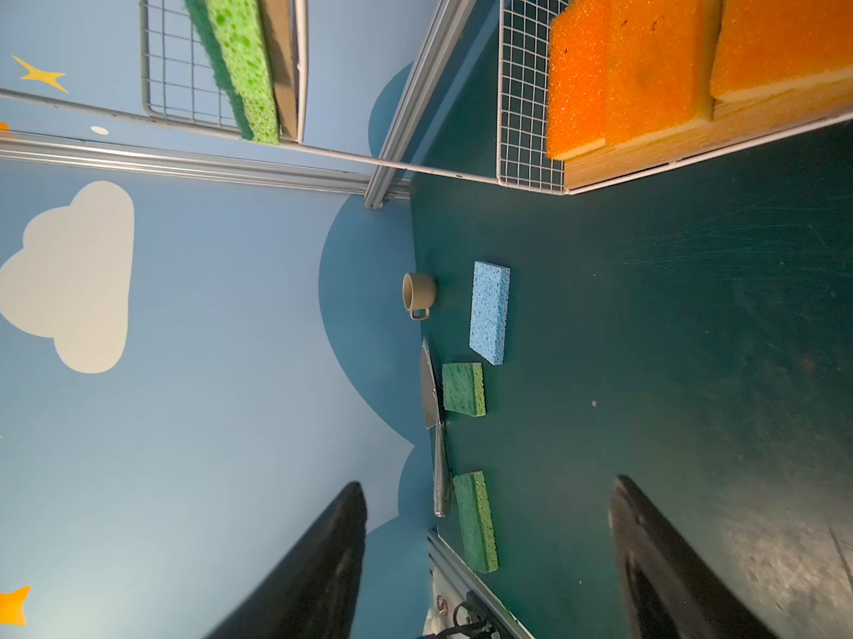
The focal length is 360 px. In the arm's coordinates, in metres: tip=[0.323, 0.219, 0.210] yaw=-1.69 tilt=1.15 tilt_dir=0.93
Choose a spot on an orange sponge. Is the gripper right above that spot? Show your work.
Orange sponge: at (788, 43)
Going straight down, the gripper lands at: (826, 408)
Error right in the image ~ -0.001 m
Error up in the image ~ 0.167 m
Image right, in the arm's axes = (cos(yaw), sin(yaw)) = (cos(-1.69), sin(-1.69)) = (-0.119, -0.993)
Image up, in the arm's axes = (-sin(yaw), cos(yaw)) = (0.993, -0.119)
Move = error right * image right + error up * image up = -0.001 * (-0.119, -0.993) + 0.167 * (0.993, -0.119) = (0.166, -0.019) m
Target = tip + move = (0.323, 0.219) + (0.166, -0.019) = (0.489, 0.200) m
Distance to move = sqrt(0.166**2 + (-0.019)**2) = 0.167 m
Lined up (within 0.02 m)? 0.167 >= 0.02, so no
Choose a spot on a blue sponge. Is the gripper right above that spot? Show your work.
Blue sponge: at (489, 304)
Going straight down, the gripper lands at: (826, 408)
Error right in the image ~ -0.333 m
Error up in the image ~ 0.051 m
Image right, in the arm's axes = (cos(yaw), sin(yaw)) = (cos(-1.69), sin(-1.69)) = (-0.119, -0.993)
Image up, in the arm's axes = (-sin(yaw), cos(yaw)) = (0.993, -0.119)
Move = error right * image right + error up * image up = -0.333 * (-0.119, -0.993) + 0.051 * (0.993, -0.119) = (0.090, 0.325) m
Target = tip + move = (0.323, 0.219) + (0.090, 0.325) = (0.413, 0.544) m
Distance to move = sqrt(0.090**2 + 0.325**2) = 0.337 m
Lined up (within 0.02 m)? 0.337 >= 0.02, so no
